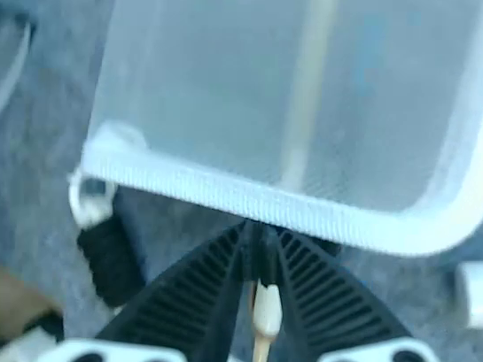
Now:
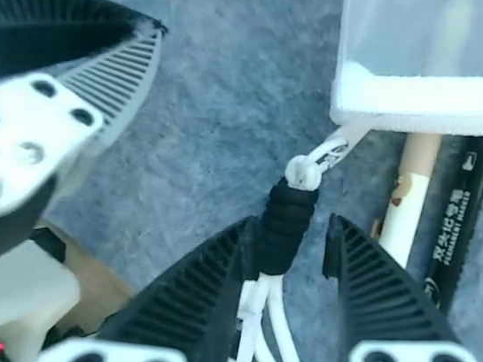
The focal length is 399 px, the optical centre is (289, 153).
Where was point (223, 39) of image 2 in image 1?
[105, 33]
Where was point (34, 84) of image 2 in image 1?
out of view
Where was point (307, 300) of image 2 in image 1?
hidden
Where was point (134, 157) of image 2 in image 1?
[31, 161]
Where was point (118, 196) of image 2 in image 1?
[21, 202]
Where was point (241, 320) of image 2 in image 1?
hidden
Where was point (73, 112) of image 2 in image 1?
out of view
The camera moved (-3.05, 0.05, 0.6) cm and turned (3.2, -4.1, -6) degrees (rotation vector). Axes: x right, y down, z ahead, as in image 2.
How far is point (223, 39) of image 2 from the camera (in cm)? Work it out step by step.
Same point in image 1: (105, 33)
Lens distortion: small
With the camera's turn undone = (105, 33) rotated by (-3.2, 4.1, 6) degrees = (153, 44)
Parallax in x = 153 - 223 = -70 px
Pixels from centre = 153 - 289 = -136 px
Depth = (focal length × move right - pixels from centre × move ahead) / parallax = (399 × (-3.05) - (-136) × 0.6) / (-70) = (-1216.95 - (-81.6)) / (-70) = -1135.35 / (-70) = 16.2 cm
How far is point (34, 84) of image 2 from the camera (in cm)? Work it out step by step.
Same point in image 1: out of view, so can't triangulate
Depth by eye ≈ 9.1 cm
